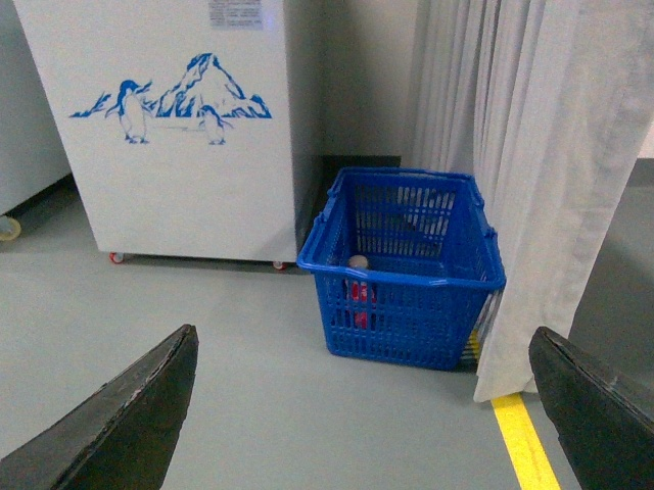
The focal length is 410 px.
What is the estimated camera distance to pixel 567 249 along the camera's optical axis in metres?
0.54

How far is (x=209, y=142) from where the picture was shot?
0.82 meters

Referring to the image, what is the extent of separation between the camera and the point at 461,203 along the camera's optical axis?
0.91 meters

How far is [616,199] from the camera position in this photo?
0.50 meters

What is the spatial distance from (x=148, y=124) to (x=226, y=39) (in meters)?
0.24

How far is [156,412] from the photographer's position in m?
0.08

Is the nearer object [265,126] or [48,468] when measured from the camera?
[48,468]

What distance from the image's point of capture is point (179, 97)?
0.77 m

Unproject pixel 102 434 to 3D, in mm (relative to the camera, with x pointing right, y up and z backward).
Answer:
(-37, -30, -66)

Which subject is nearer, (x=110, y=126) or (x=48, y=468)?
(x=48, y=468)

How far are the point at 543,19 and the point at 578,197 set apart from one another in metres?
0.23

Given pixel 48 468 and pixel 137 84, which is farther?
pixel 137 84

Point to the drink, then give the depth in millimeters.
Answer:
(357, 290), 708 millimeters

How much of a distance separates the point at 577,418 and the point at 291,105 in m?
0.79

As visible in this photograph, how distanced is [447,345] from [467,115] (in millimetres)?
495

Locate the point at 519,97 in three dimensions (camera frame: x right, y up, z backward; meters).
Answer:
(0.278, 0.221, -0.585)

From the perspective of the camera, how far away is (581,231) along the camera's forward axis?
0.53m

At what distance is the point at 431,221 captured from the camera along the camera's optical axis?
98.2 centimetres

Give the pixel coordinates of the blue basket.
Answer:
(409, 279)
